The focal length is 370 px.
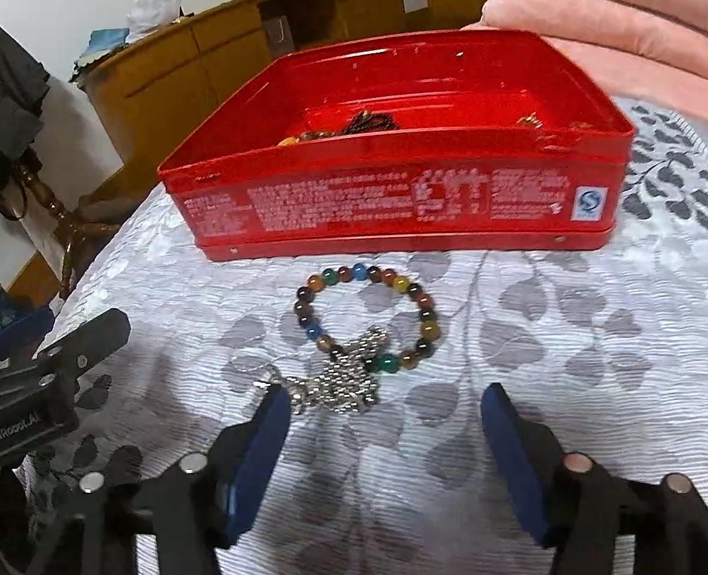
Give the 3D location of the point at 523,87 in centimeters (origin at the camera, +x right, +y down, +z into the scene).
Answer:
(15.8, -19.5, 29.3)

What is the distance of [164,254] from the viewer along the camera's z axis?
0.245 m

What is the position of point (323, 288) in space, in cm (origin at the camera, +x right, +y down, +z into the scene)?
(-1.5, 0.1, 18.5)

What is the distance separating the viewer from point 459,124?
275 millimetres

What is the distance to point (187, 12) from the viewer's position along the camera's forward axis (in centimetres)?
143.8

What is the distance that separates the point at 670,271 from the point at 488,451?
13.6cm

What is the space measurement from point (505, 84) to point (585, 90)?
0.150 metres

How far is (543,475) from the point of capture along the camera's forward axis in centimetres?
6.6

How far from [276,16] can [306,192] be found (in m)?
1.985

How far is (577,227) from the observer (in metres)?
0.155

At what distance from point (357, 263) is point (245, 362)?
72 mm

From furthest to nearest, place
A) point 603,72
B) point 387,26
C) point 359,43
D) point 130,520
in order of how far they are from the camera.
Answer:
point 387,26, point 603,72, point 359,43, point 130,520

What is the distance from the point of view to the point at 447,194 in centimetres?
15.8

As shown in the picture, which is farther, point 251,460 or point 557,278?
point 557,278

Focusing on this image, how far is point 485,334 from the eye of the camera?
0.149 m

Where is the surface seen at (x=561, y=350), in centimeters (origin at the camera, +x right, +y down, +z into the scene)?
(8.5, 2.6, 13.4)

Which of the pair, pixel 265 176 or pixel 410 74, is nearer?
pixel 265 176

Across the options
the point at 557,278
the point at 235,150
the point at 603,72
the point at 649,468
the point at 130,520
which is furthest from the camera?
the point at 603,72

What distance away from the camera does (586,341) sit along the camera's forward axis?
0.133m

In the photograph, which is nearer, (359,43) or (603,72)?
(359,43)

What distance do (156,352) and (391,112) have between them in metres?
0.274

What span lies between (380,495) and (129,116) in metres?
1.591

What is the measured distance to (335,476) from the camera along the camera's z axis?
124 millimetres
